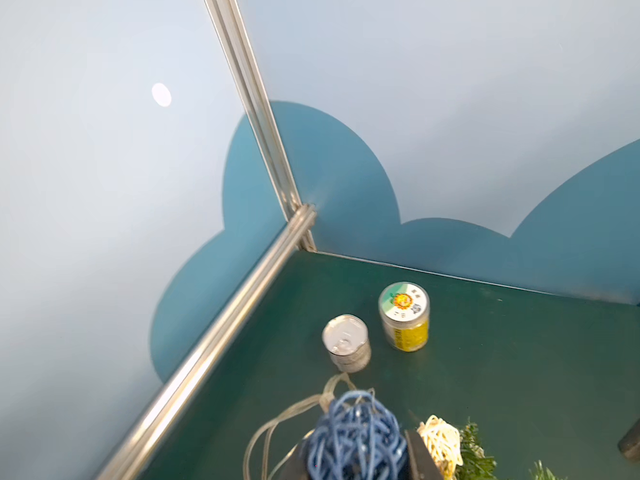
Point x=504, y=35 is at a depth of 39 cm.
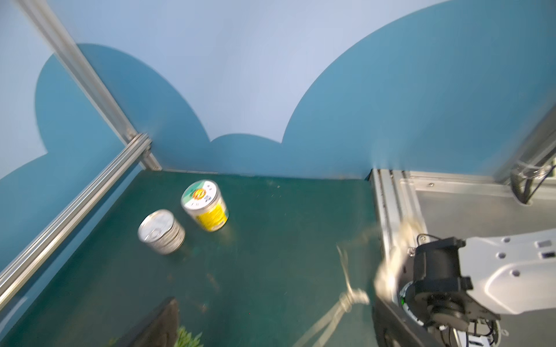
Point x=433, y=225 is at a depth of 42 cm.
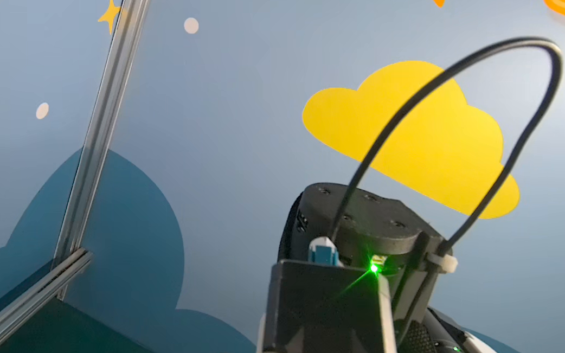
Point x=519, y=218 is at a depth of 66 cm.
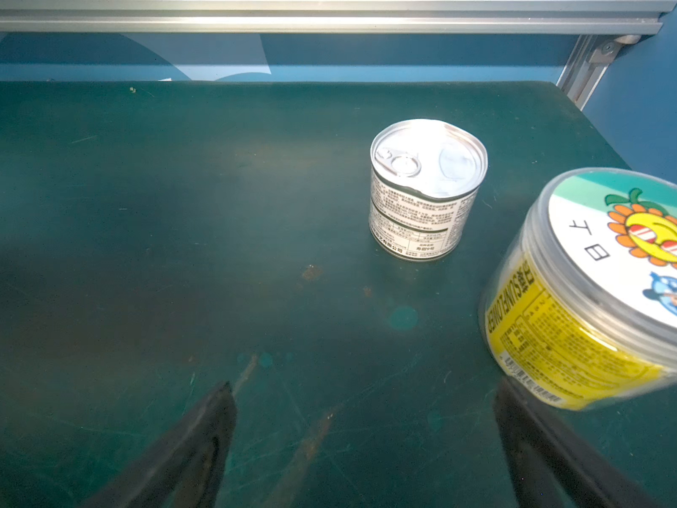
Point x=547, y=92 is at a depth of 35 cm.
